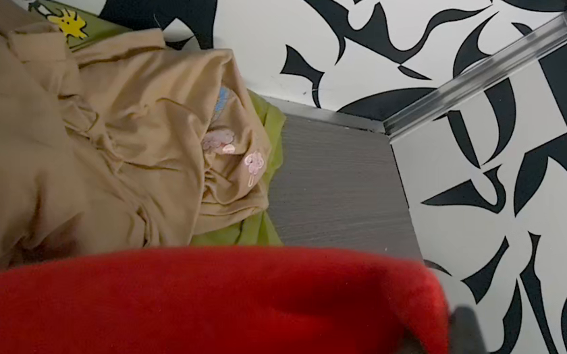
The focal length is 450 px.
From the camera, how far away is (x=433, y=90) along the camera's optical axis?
0.79 metres

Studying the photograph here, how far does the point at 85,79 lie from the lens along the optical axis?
42.5 cm

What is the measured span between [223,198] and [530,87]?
52.3cm

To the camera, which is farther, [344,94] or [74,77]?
[344,94]

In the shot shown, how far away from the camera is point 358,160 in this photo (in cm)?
73.7

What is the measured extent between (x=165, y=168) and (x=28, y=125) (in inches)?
4.80

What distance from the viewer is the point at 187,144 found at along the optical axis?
43.2cm

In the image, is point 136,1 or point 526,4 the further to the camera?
point 526,4

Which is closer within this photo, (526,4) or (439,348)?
(439,348)

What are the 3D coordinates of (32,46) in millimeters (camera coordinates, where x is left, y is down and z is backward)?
(149, -81, -339)

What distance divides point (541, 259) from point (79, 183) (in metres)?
0.62

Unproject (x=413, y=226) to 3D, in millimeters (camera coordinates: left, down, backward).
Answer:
(-241, 89, -842)

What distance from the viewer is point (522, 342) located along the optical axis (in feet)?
2.26

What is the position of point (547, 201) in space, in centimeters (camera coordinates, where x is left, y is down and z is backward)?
(-41.3, 4.7, -65.5)

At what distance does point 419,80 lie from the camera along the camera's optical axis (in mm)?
738

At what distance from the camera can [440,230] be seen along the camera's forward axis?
796mm

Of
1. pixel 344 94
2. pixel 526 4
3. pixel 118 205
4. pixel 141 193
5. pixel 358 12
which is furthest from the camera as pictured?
pixel 344 94

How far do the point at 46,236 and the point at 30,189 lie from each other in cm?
3.4

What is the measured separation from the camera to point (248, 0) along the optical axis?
1.593 feet

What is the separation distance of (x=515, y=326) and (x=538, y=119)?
12.22 inches

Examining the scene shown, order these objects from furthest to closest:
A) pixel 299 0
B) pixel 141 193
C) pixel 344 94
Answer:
pixel 344 94, pixel 299 0, pixel 141 193

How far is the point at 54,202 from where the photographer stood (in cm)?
32.0

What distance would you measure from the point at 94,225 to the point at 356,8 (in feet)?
1.11
